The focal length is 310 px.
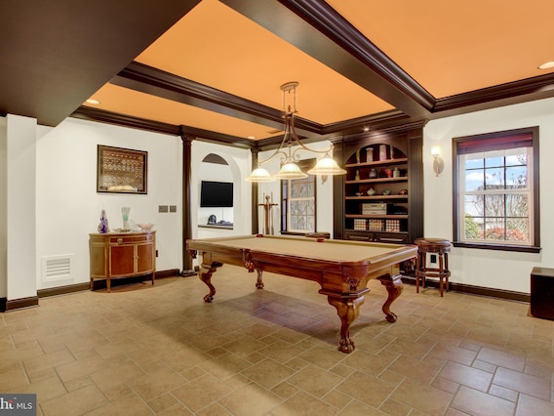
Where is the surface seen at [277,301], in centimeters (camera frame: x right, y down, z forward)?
(1, 127, 417)

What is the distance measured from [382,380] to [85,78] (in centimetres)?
354

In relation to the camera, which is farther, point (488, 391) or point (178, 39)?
point (178, 39)

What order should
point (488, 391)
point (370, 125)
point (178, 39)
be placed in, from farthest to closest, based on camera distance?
point (370, 125)
point (178, 39)
point (488, 391)

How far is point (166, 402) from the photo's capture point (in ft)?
6.48

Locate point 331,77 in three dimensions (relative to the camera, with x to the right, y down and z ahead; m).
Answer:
(0.61, -1.46, 3.44)

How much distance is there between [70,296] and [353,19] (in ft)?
16.1

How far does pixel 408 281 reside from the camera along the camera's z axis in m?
4.97

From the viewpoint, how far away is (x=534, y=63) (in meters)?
3.10

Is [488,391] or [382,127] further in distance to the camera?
[382,127]

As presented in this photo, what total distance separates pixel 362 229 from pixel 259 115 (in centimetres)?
270

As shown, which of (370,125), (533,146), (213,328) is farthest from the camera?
(370,125)

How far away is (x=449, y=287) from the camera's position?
14.9ft

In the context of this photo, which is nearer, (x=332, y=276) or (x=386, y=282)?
(x=332, y=276)

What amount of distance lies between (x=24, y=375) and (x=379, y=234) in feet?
15.7

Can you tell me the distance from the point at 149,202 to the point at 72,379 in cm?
351

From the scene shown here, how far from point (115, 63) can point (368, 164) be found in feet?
13.6

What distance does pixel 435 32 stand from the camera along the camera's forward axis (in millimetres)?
2542

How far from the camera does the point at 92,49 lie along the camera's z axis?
7.56ft

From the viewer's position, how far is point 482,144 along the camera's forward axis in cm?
432

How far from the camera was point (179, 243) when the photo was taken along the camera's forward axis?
18.8 feet

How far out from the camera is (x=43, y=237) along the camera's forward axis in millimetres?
4356

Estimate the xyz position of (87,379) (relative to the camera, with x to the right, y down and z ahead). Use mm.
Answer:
(-1381, 1248, 2255)
